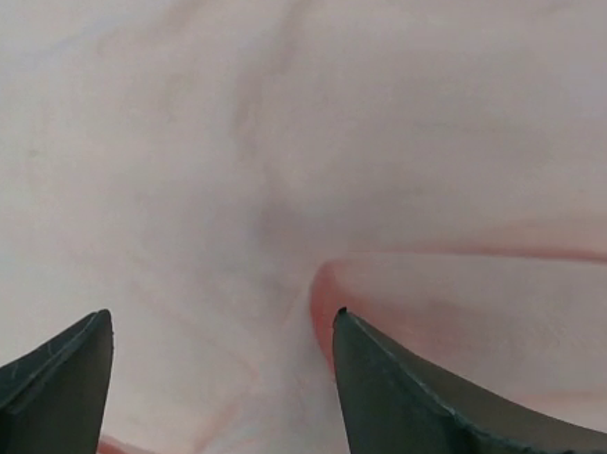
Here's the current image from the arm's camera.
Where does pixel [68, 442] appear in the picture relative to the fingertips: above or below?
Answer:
below
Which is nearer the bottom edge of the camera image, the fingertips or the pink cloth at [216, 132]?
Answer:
the fingertips
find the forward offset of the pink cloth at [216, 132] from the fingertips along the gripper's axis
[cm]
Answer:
7.8 cm
